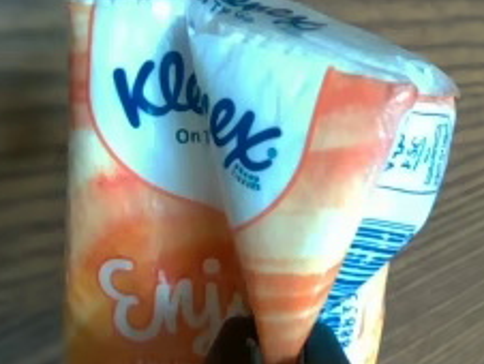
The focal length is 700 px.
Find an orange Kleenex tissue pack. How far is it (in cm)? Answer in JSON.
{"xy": [262, 123], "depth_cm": 8.2}
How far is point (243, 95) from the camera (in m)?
0.083
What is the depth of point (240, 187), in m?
0.083
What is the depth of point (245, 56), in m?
0.084
